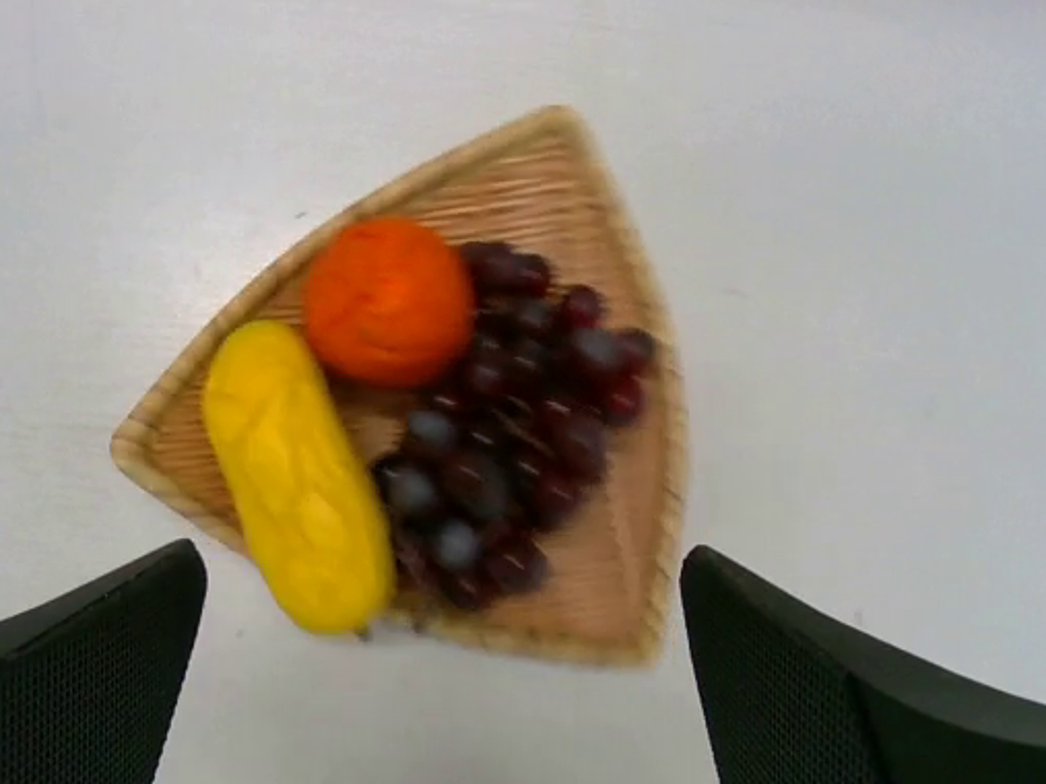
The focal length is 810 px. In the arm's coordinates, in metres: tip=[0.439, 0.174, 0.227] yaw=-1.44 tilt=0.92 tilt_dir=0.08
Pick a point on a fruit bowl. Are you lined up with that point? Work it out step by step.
Fruit bowl: at (527, 182)
Spot straight below the gripper: (431, 527)
Error right in the image ~ 0.040 m
Error up in the image ~ 0.148 m
Image right, in the arm's axes = (cos(yaw), sin(yaw)) = (cos(-1.44), sin(-1.44)) = (0.130, -0.991)
Image up, in the arm's axes = (-sin(yaw), cos(yaw)) = (0.991, 0.130)
Move = error right * image right + error up * image up = 0.040 * (0.130, -0.991) + 0.148 * (0.991, 0.130) = (0.152, -0.020) m
New position = tip + move = (0.439, 0.174) + (0.152, -0.020) = (0.591, 0.154) m
Distance to move = sqrt(0.152**2 + (-0.020)**2) = 0.153 m
Lined up (within 0.02 m)? 0.153 >= 0.02, so no
